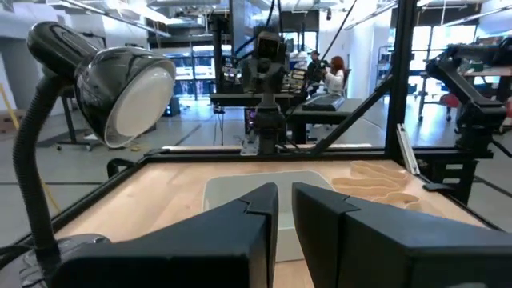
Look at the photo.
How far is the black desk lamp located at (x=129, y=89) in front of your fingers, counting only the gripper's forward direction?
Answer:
About 18.3 centimetres.
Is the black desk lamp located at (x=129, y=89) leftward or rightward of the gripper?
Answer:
Left.
